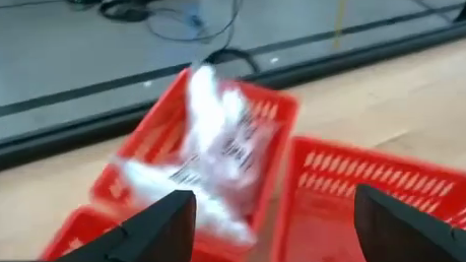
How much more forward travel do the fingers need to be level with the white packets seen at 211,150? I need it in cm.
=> 10.7 cm
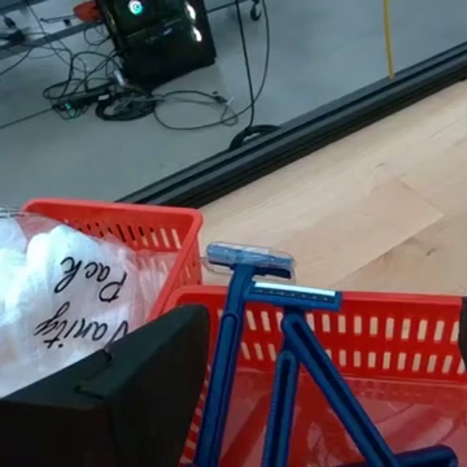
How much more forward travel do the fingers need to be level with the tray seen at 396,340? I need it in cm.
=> 6.5 cm
